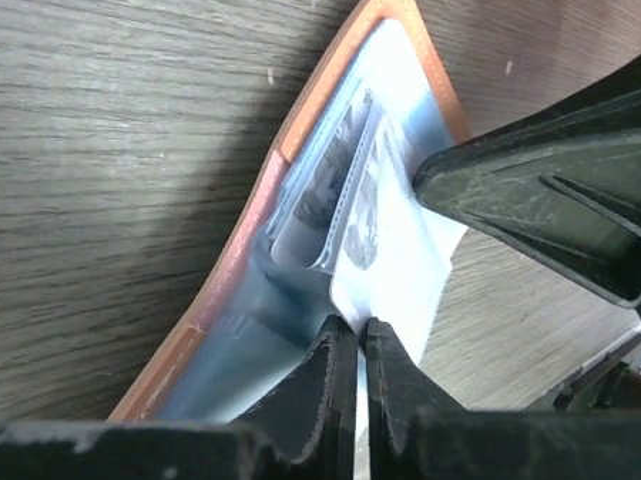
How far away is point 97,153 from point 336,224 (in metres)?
0.055

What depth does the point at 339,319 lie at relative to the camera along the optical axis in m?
0.137

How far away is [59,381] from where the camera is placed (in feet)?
0.392

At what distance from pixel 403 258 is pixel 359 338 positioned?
36 millimetres

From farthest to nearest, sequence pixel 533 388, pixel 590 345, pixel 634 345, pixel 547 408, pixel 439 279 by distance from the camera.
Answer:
pixel 634 345 > pixel 590 345 > pixel 547 408 > pixel 533 388 > pixel 439 279

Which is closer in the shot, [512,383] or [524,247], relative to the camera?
[524,247]

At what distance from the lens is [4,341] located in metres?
0.110

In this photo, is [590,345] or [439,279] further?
[590,345]

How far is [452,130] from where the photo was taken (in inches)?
7.08

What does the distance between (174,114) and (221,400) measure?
7.0 cm

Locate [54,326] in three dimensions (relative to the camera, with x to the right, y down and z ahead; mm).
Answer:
(-53, 18, 116)

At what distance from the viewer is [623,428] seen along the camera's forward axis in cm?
3.2

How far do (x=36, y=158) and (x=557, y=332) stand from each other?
0.313 metres

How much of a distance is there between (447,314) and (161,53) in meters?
0.157

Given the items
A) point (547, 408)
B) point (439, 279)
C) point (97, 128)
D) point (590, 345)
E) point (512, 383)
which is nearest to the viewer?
point (97, 128)

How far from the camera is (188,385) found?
134 mm

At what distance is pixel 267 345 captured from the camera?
14.6 centimetres

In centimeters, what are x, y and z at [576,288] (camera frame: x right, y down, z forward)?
(16.2, 3.1, 33.9)

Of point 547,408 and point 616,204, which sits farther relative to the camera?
point 547,408

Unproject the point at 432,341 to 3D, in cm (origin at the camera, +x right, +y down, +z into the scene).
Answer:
(4.6, 4.2, 22.6)

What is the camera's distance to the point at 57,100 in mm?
105

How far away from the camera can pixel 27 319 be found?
0.112 meters

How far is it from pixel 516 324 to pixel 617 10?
0.163 m
